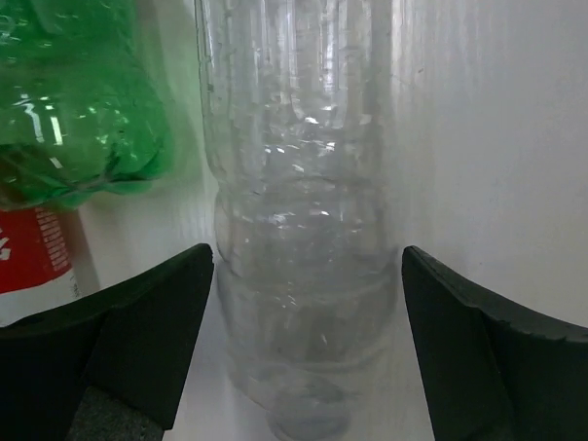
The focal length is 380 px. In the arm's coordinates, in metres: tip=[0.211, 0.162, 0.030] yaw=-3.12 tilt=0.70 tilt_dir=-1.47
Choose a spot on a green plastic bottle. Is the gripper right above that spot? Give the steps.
Green plastic bottle: at (85, 129)
Where the gripper would land: (309, 242)
Gap right in the picture ≈ -0.065 m
Gap up in the picture ≈ 0.046 m
Picture right, in the arm's axes = (cos(yaw), sin(yaw)) = (cos(-3.12), sin(-3.12)) = (-1.000, -0.022)
Picture up, in the arm's axes = (-sin(yaw), cos(yaw)) = (0.022, -1.000)
Move = gap right × picture right + gap up × picture up = -0.065 × (-1.000, -0.022) + 0.046 × (0.022, -1.000) = (0.066, -0.045) m
New position = tip + move = (0.211, 0.162) + (0.066, -0.045) = (0.277, 0.117) m
Distance to move = √(0.066² + (-0.045)²) = 0.080 m
Lined up (within 0.02 m)? 0.080 ≥ 0.02, so no
